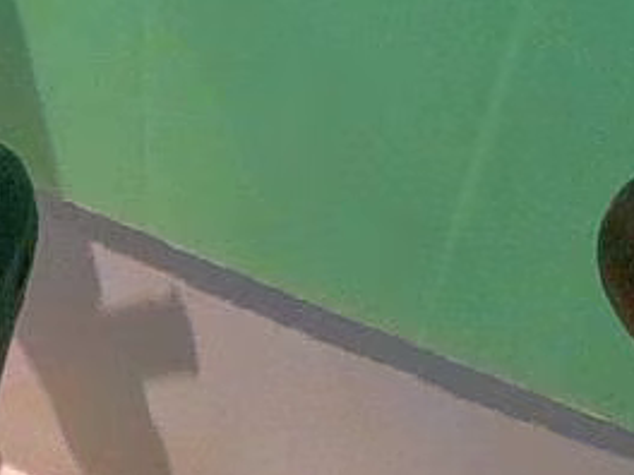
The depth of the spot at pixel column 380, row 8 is twenty-seven centimetres.
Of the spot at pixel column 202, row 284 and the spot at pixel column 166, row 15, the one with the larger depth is the spot at pixel column 202, row 284.
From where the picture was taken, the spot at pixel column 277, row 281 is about thirty-nine centimetres away.
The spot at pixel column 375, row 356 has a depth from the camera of forty centimetres.
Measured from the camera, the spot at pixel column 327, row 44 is twenty-nine centimetres away.
